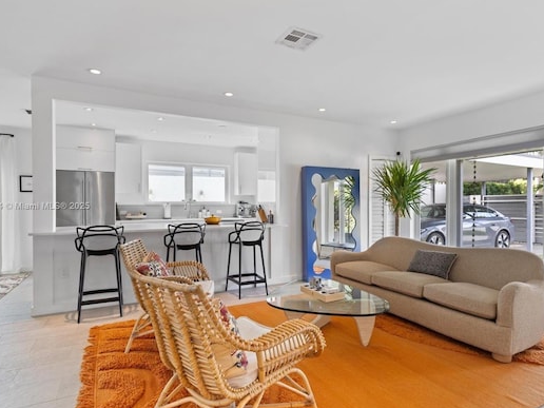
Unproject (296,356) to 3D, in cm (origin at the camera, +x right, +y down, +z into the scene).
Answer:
(13, 81, 186)

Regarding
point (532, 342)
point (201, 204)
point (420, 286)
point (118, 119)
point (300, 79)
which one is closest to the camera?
point (532, 342)

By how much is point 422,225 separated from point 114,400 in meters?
5.59

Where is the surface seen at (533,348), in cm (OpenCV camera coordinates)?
(224, 124, 288)

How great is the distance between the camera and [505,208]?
509 centimetres

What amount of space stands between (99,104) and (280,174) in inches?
102

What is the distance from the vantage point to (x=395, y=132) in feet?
21.7

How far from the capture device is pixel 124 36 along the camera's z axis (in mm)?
3071

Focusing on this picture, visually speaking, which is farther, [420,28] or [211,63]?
[211,63]

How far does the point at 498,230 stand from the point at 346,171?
2509 mm

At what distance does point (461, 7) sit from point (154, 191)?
21.2 feet

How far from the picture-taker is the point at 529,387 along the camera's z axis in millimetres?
2279

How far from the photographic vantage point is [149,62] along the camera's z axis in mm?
3608

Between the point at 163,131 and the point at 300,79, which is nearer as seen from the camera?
the point at 300,79

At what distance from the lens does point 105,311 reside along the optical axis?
13.6 feet

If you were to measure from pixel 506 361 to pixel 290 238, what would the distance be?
3402mm

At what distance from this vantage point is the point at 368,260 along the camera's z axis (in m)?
4.76

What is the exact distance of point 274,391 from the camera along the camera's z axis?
2.30m

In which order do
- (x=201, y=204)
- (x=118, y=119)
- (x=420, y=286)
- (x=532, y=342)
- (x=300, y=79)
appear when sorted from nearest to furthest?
(x=532, y=342)
(x=420, y=286)
(x=300, y=79)
(x=118, y=119)
(x=201, y=204)

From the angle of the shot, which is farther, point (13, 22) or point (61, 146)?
point (61, 146)

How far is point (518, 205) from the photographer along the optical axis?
192 inches

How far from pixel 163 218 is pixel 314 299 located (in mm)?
5247

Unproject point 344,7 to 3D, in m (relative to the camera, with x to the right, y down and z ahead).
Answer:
(0.52, -1.41, 2.53)
